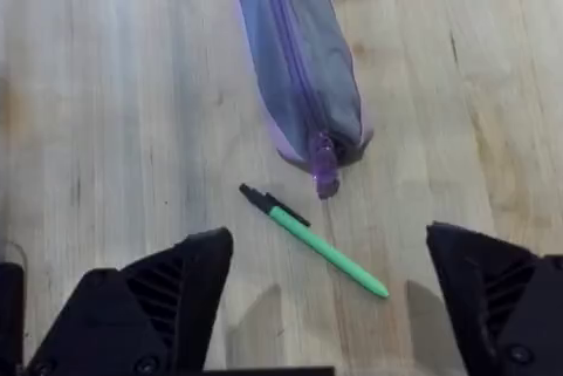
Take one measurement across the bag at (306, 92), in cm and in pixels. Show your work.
Physical span ≈ 7.0 cm
Edge pixels: (264, 104), (355, 80)
Span in the image = sqrt((355 - 264)^2 + (104 - 80)^2) = 94 px
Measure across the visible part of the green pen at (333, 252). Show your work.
Physical span ≈ 14.4 cm
Edge pixels: (242, 185), (387, 292)
Span in the image = sqrt((387 - 242)^2 + (292 - 185)^2) = 180 px
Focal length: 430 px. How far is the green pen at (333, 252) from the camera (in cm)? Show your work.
Depth = focal length * physical span / span in the image = 430 * 14.4 / 180 = 34.4 cm
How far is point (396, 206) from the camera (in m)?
0.351
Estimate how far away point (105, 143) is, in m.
0.366
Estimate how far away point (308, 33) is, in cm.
28.0
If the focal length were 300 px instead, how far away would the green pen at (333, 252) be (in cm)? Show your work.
Depth = focal length * physical span / span in the image = 300 * 14.4 / 180 = 24.0 cm
